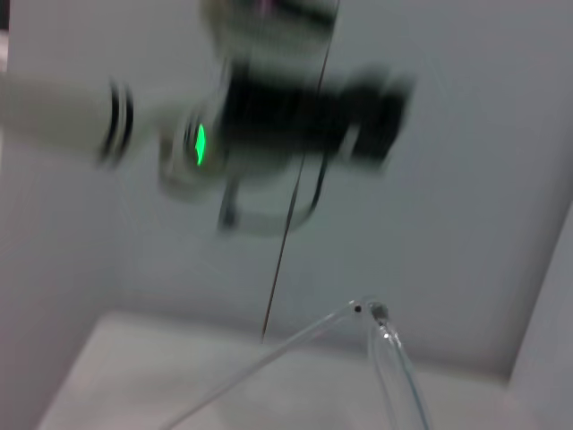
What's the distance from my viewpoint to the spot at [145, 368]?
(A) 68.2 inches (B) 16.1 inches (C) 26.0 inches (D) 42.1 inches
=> C
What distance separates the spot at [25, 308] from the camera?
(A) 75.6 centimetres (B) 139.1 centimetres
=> A
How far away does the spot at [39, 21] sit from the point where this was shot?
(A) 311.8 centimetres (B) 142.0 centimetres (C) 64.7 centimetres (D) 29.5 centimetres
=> C
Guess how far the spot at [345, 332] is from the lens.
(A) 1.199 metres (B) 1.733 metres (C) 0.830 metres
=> C
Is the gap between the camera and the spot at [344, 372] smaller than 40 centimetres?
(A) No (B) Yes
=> A
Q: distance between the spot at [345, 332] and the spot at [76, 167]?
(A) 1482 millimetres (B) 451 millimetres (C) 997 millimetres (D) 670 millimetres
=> B
